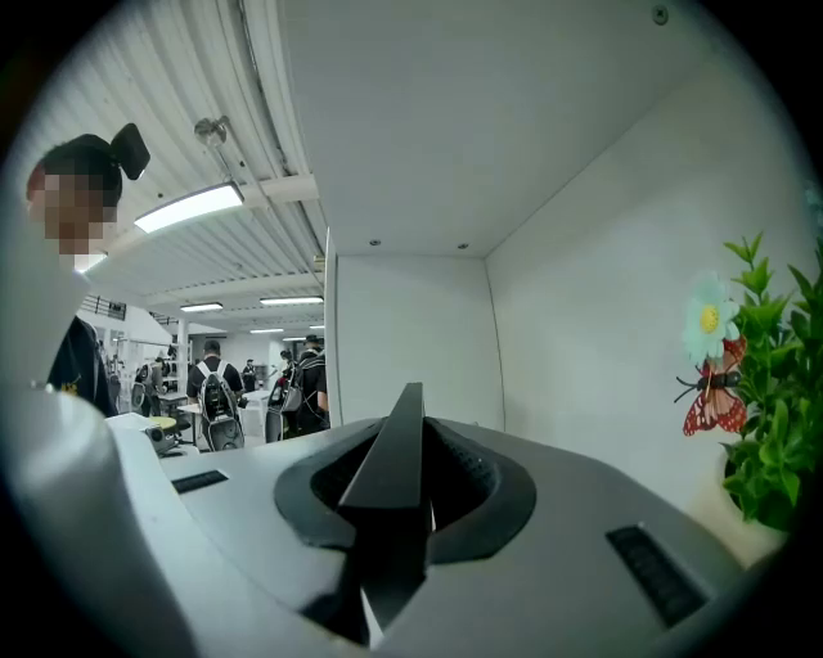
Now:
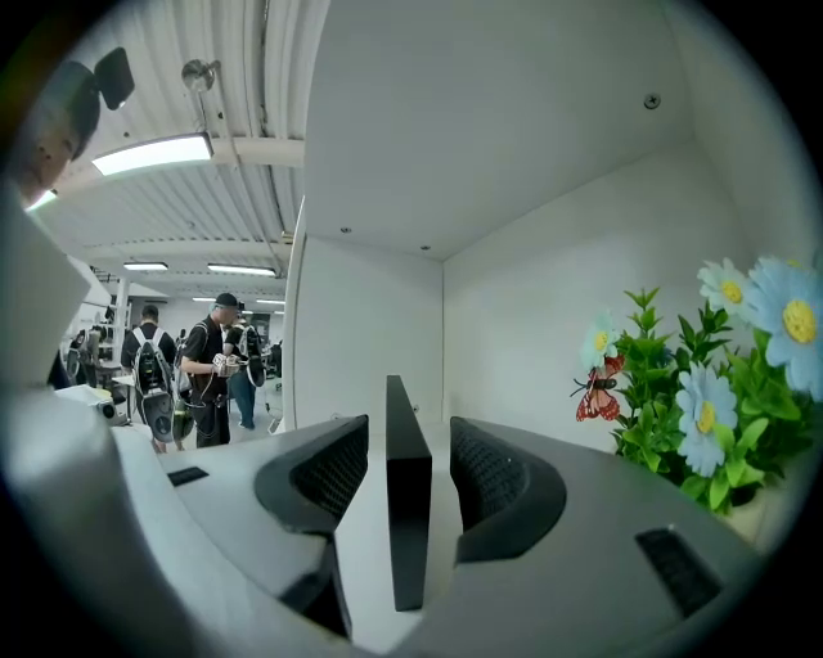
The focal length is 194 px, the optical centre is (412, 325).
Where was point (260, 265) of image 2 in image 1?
[309, 294]
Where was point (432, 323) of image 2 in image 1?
[483, 329]
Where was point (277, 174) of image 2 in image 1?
[308, 208]
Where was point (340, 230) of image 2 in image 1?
[369, 244]
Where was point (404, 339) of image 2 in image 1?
[453, 351]
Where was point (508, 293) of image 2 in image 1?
[568, 281]
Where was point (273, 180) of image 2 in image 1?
[306, 214]
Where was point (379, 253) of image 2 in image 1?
[415, 262]
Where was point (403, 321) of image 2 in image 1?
[450, 331]
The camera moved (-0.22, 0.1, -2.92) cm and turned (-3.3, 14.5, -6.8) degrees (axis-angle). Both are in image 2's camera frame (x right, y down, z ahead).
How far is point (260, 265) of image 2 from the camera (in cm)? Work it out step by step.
Match in image 1: (309, 294)
Lens distortion: too large to triangulate
Depth: about 278.0 cm
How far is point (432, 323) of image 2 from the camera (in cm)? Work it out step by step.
Match in image 1: (483, 329)
Lens distortion: small
With the camera's turn undone = (483, 329) rotated by (3.3, -14.5, 6.8) degrees = (431, 323)
Shift in x = 431 - 432 = -1 px, too small to triangulate
Depth: about 34.8 cm
